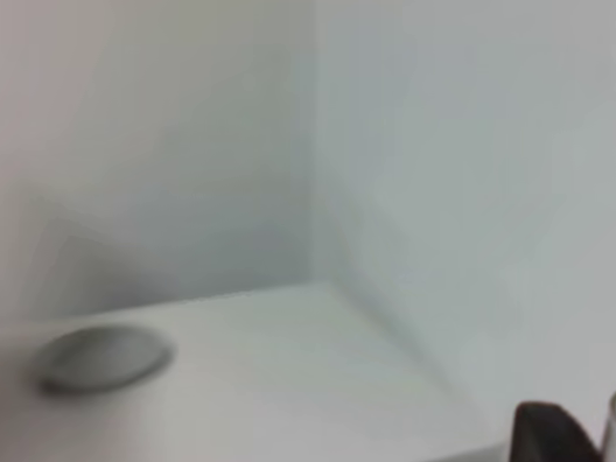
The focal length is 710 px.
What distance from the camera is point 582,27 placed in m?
0.658

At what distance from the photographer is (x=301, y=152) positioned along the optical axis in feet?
4.334

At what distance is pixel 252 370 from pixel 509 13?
64.7cm

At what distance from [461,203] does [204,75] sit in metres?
0.539

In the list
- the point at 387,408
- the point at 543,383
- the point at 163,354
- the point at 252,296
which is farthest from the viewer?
the point at 252,296

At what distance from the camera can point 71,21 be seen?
3.708ft

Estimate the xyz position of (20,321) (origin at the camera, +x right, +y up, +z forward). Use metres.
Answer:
(-0.507, -0.160, 1.258)

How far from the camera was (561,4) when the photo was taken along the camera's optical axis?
2.231 feet

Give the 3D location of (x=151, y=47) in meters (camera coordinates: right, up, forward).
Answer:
(-0.254, 0.297, 1.178)

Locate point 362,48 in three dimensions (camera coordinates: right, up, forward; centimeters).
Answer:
(8.3, 27.8, 110.5)

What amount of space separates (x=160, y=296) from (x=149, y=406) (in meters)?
0.334

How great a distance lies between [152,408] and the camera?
39.83 inches

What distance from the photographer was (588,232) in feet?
2.218

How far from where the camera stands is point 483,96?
0.818m

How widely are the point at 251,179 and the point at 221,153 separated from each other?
7.5 cm

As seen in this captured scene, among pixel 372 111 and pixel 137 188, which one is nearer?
pixel 372 111

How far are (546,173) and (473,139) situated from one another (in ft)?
0.449

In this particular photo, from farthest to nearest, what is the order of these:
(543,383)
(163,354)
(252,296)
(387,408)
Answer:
(252,296) > (163,354) > (387,408) > (543,383)

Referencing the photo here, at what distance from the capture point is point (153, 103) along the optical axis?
120.8 cm

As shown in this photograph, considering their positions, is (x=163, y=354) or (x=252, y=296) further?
(x=252, y=296)

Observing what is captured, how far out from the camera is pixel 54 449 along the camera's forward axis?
3.015 ft

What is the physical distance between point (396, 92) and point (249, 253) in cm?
47.7

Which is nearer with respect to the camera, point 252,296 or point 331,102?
point 331,102
